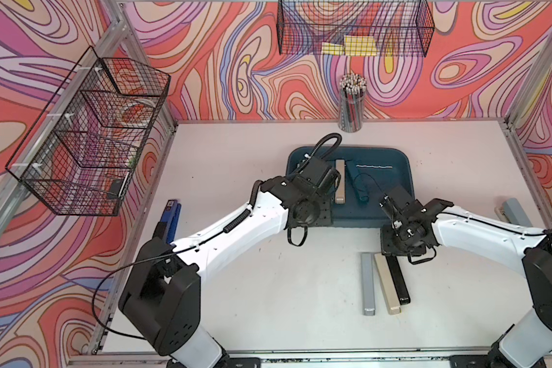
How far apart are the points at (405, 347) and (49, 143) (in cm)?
84.3
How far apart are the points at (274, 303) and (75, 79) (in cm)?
67.8
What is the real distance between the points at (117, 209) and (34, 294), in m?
0.216
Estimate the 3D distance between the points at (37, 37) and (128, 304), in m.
0.565
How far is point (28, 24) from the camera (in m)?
0.672
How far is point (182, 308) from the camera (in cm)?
42.4
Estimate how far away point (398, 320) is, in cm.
82.2
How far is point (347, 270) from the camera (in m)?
0.898
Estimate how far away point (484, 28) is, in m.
1.013
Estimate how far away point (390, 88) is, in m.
1.176
